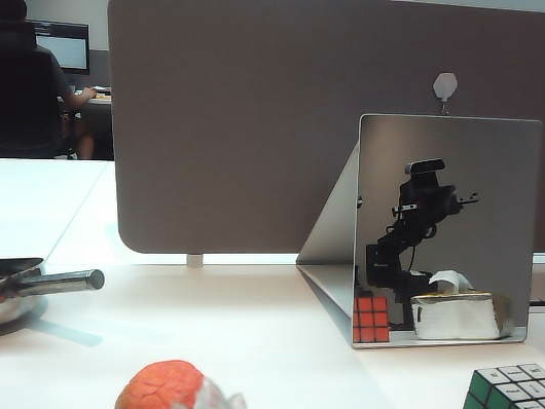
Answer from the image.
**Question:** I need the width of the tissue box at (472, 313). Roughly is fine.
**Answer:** ~5 centimetres.

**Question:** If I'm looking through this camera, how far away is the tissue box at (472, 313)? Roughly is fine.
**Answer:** ~49 centimetres.

